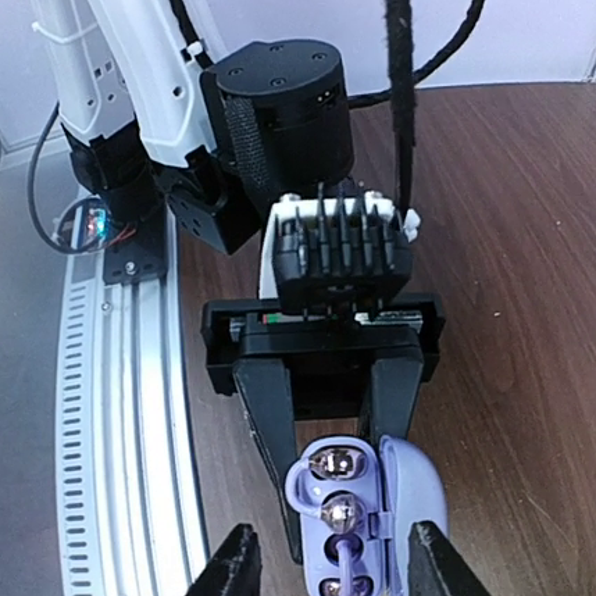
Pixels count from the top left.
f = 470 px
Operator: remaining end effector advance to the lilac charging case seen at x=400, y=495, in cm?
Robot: approximately 3.3 centimetres
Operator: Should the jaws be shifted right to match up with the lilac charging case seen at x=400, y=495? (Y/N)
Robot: Y
